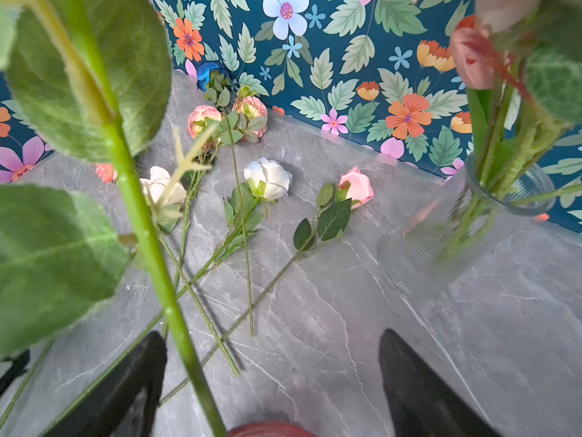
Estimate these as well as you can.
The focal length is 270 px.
Told to pick the object farther right in the photo, which should the robot choose: the vase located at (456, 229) or the pink rose located at (353, 179)?
the vase
If the robot visits the vase first and then the pink rose located at (353, 179), which way does it travel between them, left or right?
left
